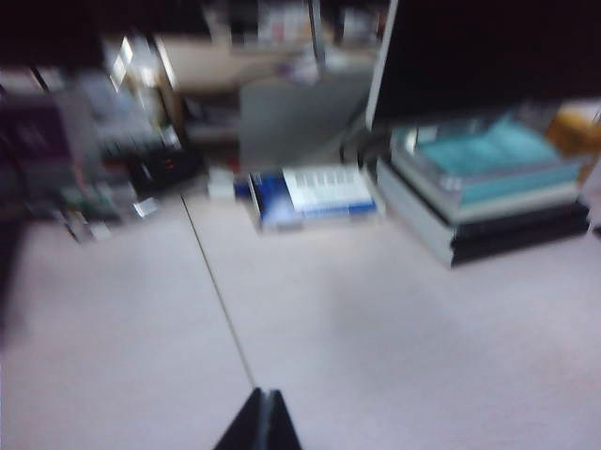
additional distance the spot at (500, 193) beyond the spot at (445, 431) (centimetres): 20
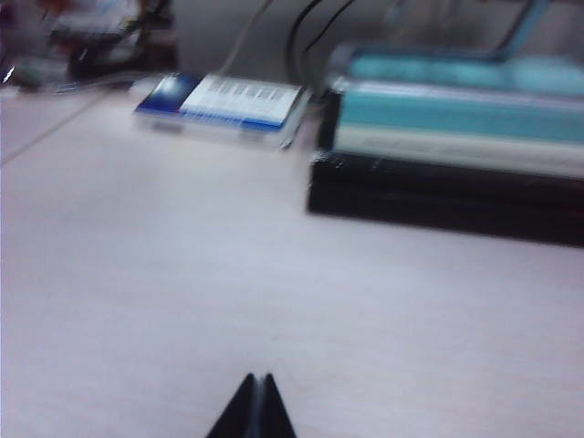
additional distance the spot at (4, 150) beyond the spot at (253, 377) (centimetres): 22
